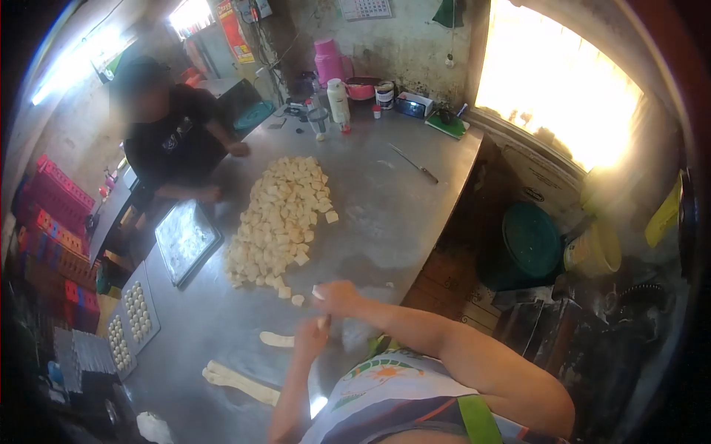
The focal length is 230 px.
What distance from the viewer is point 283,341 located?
0.643 meters

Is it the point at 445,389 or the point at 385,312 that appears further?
the point at 385,312

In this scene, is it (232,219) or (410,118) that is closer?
(232,219)

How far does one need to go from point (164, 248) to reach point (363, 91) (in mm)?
1325

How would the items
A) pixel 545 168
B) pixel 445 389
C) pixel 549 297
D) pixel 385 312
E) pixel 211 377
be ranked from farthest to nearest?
pixel 545 168
pixel 549 297
pixel 211 377
pixel 385 312
pixel 445 389

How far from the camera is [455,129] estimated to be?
0.970 metres

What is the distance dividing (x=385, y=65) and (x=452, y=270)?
127.9 centimetres

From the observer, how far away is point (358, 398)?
25.4cm

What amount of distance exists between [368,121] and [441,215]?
624 mm

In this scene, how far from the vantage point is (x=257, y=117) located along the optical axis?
1859 mm

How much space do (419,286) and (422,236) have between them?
80.4 centimetres

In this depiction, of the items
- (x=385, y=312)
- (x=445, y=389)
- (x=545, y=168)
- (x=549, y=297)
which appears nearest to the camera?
(x=445, y=389)

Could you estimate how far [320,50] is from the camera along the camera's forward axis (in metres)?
0.923

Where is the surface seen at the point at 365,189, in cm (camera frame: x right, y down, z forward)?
(6.6, -14.2, 88.1)

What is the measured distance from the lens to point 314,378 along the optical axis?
587 mm

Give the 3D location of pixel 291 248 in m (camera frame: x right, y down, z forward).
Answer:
(-0.200, 0.080, 0.778)

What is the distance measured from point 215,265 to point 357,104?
1.059 meters

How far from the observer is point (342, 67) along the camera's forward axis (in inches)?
40.18

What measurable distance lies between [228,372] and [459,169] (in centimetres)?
119.7

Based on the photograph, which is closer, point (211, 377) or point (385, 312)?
point (385, 312)

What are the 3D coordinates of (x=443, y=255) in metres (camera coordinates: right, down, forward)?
(0.598, 0.189, 1.347)

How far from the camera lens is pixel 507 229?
1062 millimetres

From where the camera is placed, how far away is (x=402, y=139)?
0.999m
